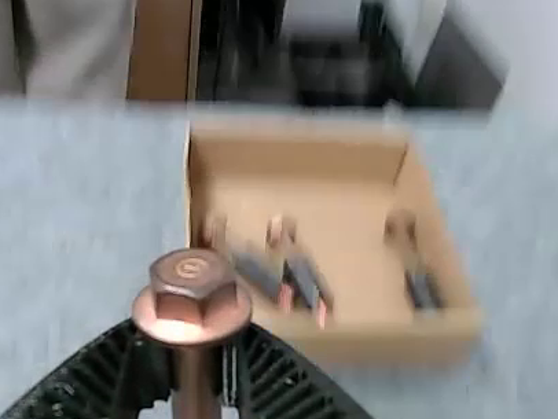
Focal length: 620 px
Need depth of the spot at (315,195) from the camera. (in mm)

440 mm

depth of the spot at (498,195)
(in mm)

467 mm

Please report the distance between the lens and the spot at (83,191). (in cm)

43.9 cm

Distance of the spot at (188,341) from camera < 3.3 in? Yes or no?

no

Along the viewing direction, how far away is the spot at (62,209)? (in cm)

42.4 cm

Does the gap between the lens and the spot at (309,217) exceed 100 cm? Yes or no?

no

